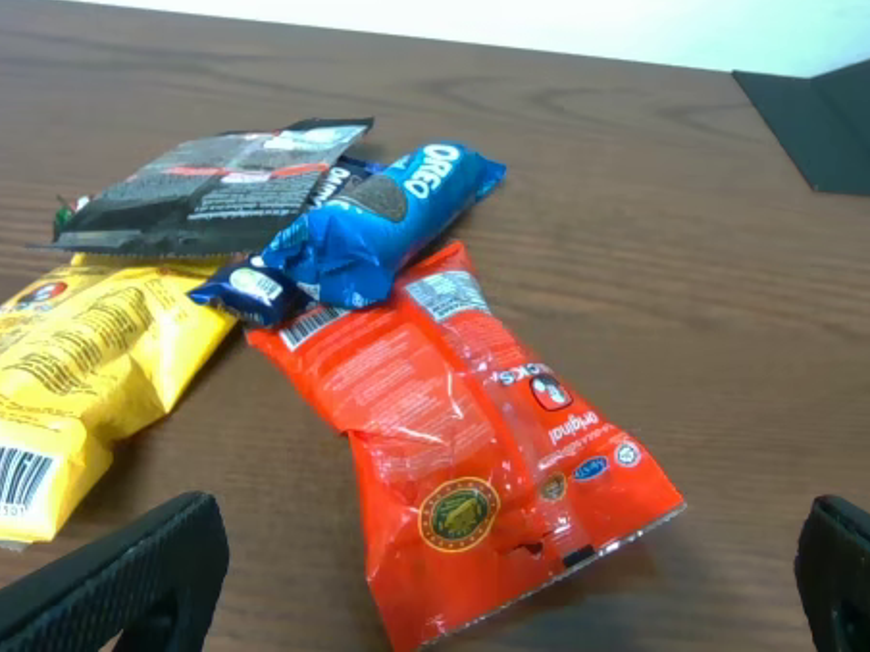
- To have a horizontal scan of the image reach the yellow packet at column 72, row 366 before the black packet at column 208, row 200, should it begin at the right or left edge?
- left
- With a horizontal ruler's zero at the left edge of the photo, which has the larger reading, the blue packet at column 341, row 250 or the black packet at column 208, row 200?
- the blue packet
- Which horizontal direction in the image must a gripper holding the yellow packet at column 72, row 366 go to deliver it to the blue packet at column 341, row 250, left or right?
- right
